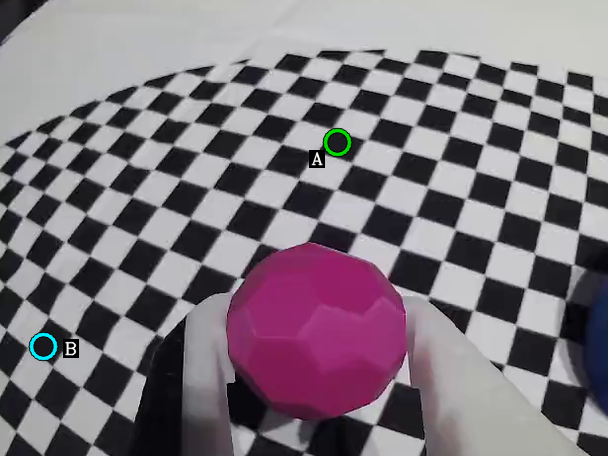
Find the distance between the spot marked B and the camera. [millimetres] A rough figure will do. 224
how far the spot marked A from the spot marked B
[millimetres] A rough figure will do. 188
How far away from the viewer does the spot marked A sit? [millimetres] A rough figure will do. 286
